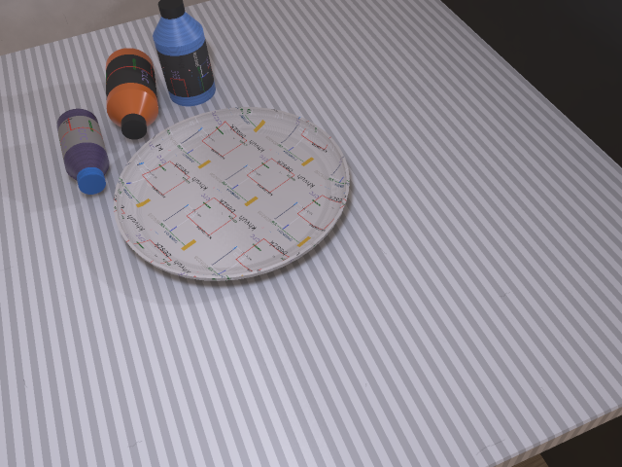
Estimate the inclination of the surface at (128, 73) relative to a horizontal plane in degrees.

9

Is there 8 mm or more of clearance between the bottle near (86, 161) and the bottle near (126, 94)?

yes

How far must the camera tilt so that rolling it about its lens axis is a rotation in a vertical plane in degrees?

50

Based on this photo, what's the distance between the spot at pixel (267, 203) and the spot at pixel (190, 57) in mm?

224

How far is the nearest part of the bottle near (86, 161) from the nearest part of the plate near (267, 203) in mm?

15

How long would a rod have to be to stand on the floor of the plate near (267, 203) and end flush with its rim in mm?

19

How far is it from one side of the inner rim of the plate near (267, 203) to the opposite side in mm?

258

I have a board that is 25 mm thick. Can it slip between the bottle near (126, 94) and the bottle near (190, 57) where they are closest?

no

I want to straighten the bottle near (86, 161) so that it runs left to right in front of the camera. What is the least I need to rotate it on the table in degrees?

68

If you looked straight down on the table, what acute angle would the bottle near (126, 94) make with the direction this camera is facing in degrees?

9

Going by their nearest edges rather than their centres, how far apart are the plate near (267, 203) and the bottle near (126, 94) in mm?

13

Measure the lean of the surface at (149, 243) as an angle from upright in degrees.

69

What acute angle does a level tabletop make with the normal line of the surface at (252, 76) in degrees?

90

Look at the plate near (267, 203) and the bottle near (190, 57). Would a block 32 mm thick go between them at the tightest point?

yes

